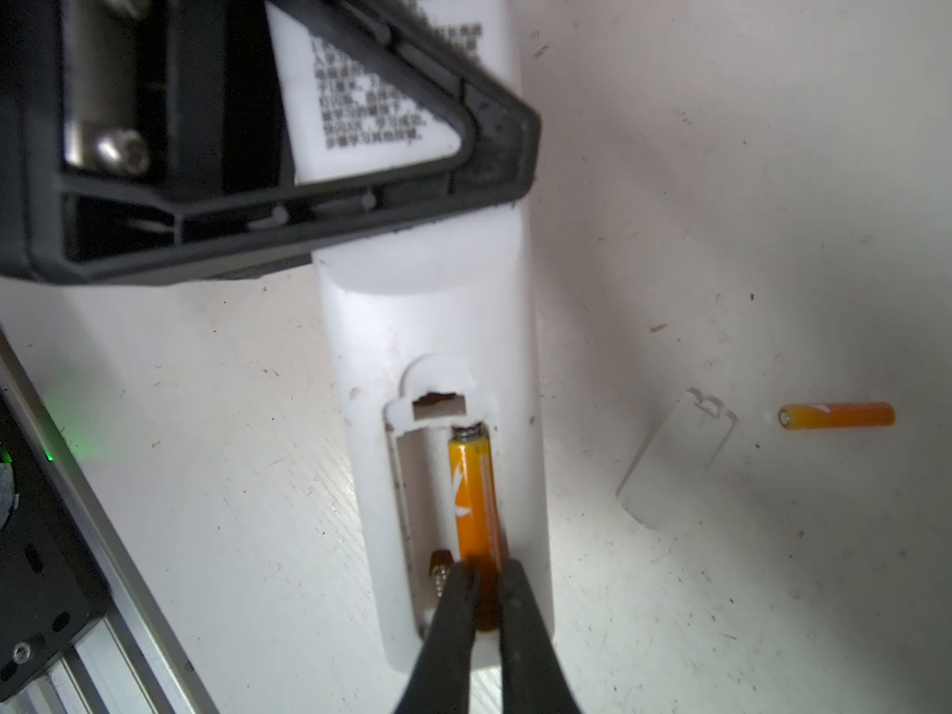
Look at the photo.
What's the lateral misalignment of the small slim orange cylindrical battery near (x=470, y=452) relative to the jaws? Answer in inches.
0.1 inches left
Along the approach vector, what's the offset from the TCP to the small slim orange cylindrical battery near (x=470, y=452)? Answer in inches.
Roughly 0.5 inches
How far do you have to raise or lower the gripper, in its own frame, to point straight at the small slim orange cylindrical battery near (x=470, y=452)? Answer in inches.
1.0 inches up
